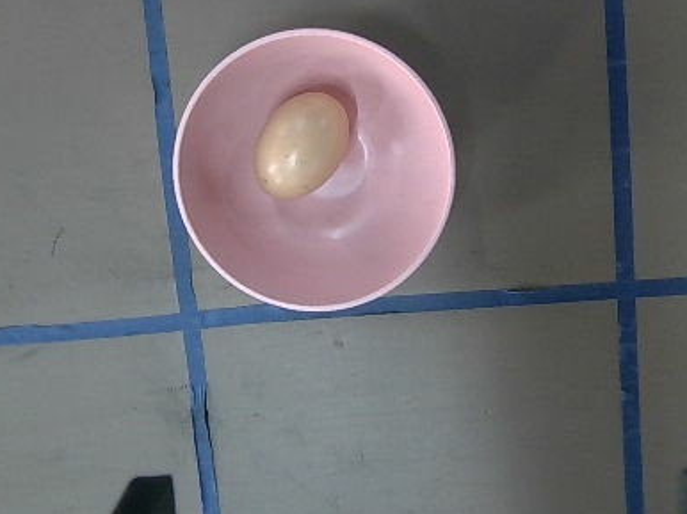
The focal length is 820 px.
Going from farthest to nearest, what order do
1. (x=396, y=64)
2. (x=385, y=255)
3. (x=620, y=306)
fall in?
(x=620, y=306) → (x=385, y=255) → (x=396, y=64)

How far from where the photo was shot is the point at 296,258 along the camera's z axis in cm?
42.7

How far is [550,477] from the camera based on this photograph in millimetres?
469

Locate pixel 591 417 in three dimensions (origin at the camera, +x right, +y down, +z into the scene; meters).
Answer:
(0.137, 0.088, 0.460)

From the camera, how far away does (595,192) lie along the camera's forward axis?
0.433 metres

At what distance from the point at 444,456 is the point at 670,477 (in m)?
0.125

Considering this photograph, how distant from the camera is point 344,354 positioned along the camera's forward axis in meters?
0.463

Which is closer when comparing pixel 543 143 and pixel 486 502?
pixel 543 143

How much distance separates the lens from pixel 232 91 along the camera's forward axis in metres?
0.398

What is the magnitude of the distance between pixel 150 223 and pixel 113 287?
43 mm

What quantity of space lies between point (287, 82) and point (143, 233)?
0.120 m

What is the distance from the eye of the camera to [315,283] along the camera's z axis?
41.3 cm

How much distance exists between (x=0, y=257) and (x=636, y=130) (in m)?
0.353

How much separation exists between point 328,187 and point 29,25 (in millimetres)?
182

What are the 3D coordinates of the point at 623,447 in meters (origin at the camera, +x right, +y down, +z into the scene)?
(0.155, 0.105, 0.462)

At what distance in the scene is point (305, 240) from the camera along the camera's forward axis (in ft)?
1.436

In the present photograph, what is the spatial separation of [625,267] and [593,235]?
25mm

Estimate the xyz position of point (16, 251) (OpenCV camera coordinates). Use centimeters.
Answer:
(-18.2, -0.3, 46.4)

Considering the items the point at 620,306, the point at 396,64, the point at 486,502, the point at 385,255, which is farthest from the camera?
the point at 486,502

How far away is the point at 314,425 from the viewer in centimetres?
47.4

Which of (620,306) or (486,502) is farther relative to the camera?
(486,502)

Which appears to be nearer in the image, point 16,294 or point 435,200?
point 435,200

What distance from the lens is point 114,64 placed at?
43.7 cm
